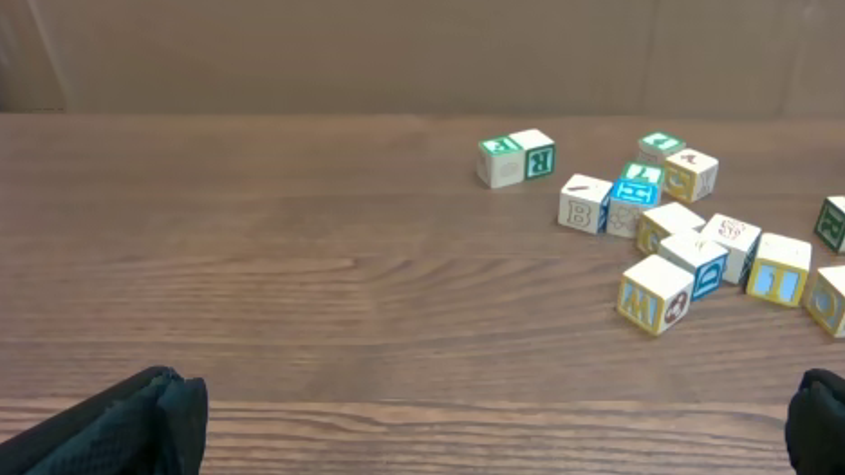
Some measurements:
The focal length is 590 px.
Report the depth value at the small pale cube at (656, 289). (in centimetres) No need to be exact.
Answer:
33 centimetres.
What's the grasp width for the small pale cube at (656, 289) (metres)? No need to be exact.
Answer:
0.04 metres.
